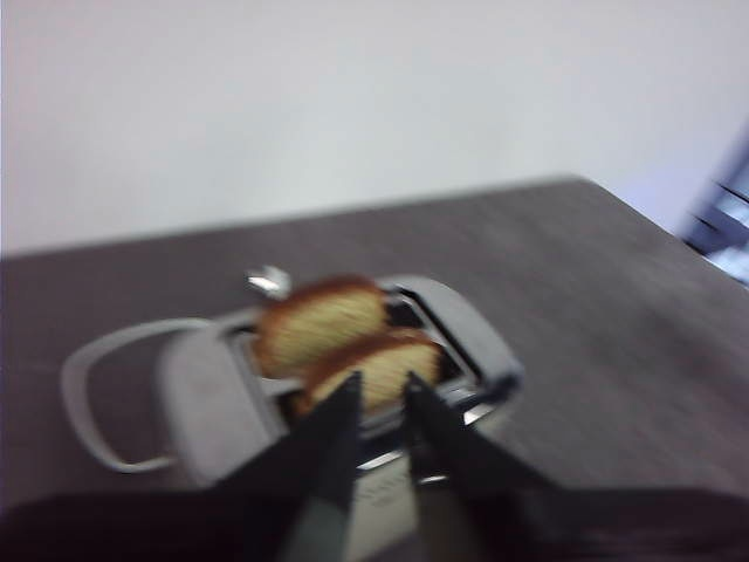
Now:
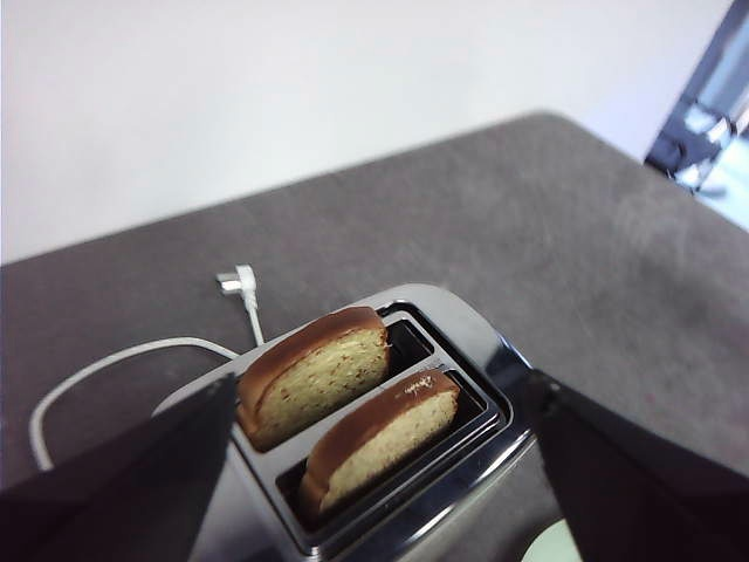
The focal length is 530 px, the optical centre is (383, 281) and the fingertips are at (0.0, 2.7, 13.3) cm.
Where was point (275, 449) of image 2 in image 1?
[279, 379]
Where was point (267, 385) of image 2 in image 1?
[277, 321]
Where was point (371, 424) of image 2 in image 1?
[352, 353]
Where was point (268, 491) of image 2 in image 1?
[259, 398]
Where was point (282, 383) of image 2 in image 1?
[288, 321]
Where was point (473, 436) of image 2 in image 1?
[449, 391]
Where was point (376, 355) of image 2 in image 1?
[376, 323]
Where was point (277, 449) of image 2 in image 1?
[281, 379]
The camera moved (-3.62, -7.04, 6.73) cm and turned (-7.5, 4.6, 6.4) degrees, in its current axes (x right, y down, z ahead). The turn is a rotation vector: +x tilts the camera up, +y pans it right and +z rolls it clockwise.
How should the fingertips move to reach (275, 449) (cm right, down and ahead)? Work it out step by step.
Same point in image 1: (279, 379)
Lens distortion: small
With the camera's turn undone = (279, 379) rotated by (7.5, -4.6, -6.4) degrees = (244, 323)
Shift in y = 323 - 449 = -126 px
Pixels from centre = 323 - 281 = 42 px
Depth = (focal length × move down - pixels from centre × move ahead) / shift = (530 × (-7.04) - 42 × 6.73) / (-126) = (-3731.2 - 282.66) / (-126) = -4013.86 / (-126) = 31.9 cm
Right of the camera = (x - centre x) × depth / focal length = (275 - 383) × 31.9 / 530 = -6.5 cm
Down from the camera = (y - centre y) × depth / focal length = (449 - 281) × 31.9 / 530 = 10.1 cm
From the fingertips = (right, down, depth) - fingertips = (-6.5, 10.1, 31.9) - (0.0, 2.7, 13.3) = (-6.5, 7.4, 18.6) cm
Between the fingers? no
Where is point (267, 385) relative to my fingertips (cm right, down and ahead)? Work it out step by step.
Same point in image 1: (277, 321)
Lens distortion: small
With the camera's turn undone = (277, 321) rotated by (7.5, -4.6, -6.4) degrees = (234, 266)
Shift in y = 266 - 385 = -119 px
Pixels from centre = 266 - 281 = -15 px
Depth = (focal length × move down - pixels from centre × move ahead) / shift = (530 × (-7.04) - (-15) × 6.73) / (-119) = (-3731.2 - (-100.95)) / (-119) = -3630.25 / (-119) = 30.5 cm
Right of the camera = (x - centre x) × depth / focal length = (267 - 383) × 30.5 / 530 = -6.7 cm
Down from the camera = (y - centre y) × depth / focal length = (385 - 281) × 30.5 / 530 = 6.0 cm
From the fingertips = (right, down, depth) - fingertips = (-6.7, 6.0, 30.5) - (0.0, 2.7, 13.3) = (-6.7, 3.3, 17.2) cm
Between the fingers? no
